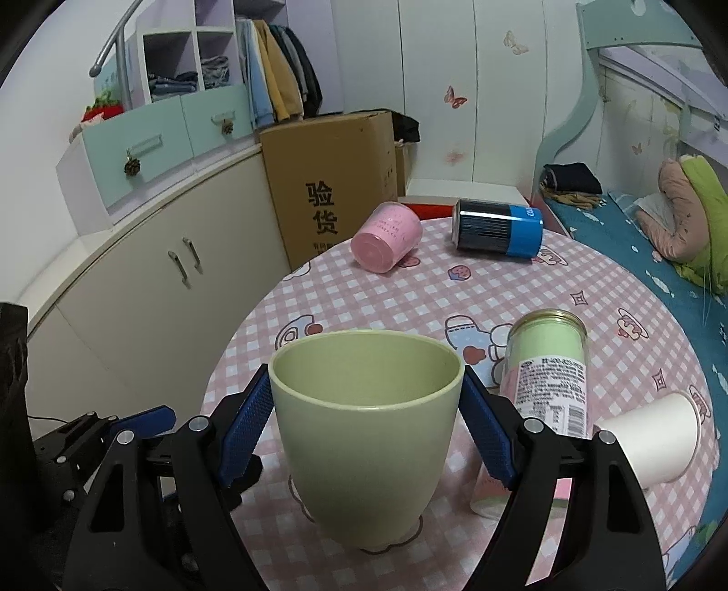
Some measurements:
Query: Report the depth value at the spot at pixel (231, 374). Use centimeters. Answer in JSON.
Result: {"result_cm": 23.4}
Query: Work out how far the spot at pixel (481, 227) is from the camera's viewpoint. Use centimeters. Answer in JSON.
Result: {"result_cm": 30.3}
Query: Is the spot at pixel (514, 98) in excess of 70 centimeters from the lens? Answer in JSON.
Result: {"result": true}
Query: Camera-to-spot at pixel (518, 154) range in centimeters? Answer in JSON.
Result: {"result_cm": 128.0}
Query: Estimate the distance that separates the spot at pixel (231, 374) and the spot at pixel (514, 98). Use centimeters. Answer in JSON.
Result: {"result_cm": 170.0}
